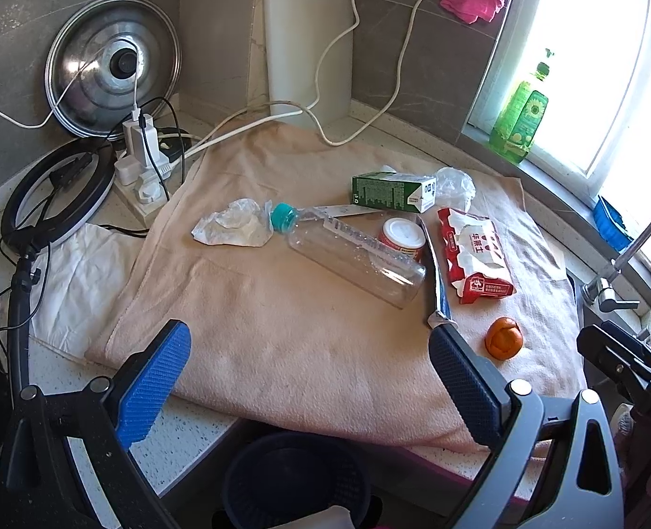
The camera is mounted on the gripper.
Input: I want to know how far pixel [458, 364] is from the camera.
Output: 3.4 inches
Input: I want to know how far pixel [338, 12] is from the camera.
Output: 17.3 inches
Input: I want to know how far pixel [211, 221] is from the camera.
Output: 13.7 inches
